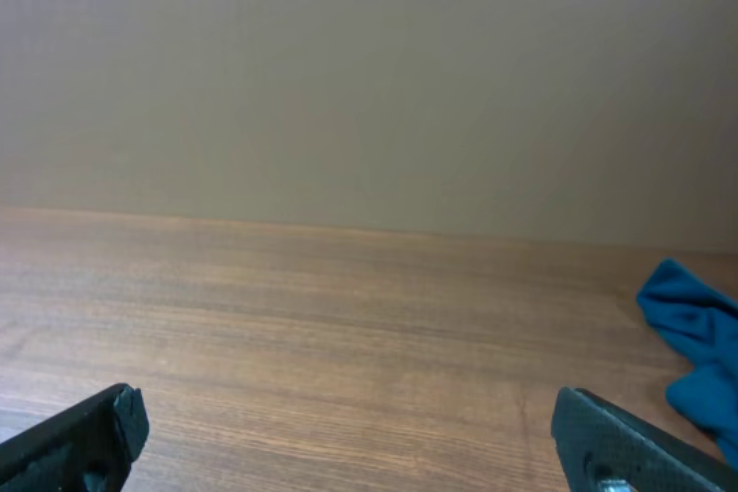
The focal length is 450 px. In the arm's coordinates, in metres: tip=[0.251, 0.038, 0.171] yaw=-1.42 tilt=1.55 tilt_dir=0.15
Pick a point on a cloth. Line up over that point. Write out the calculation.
Cloth: pixel (731, 336)
Spot straight below the gripper: below the picture
Gap right in the picture ≈ 0.318 m
Gap up in the picture ≈ 0.228 m
Picture right, in the arm's axes = (cos(yaw), sin(yaw)) = (cos(-1.42), sin(-1.42)) = (0.150, -0.989)
Picture up, in the arm's axes = (-sin(yaw), cos(yaw)) = (0.989, 0.150)
Move = gap right × picture right + gap up × picture up = 0.318 × (0.150, -0.989) + 0.228 × (0.989, 0.150) = (0.273, -0.280) m
New position = tip + move = (0.251, 0.038) + (0.273, -0.280) = (0.524, -0.242) m
Length of the move = √(0.273² + (-0.280)²) = 0.391 m
Already lined up (within 0.02 m)? 0.391 ≥ 0.02, so no
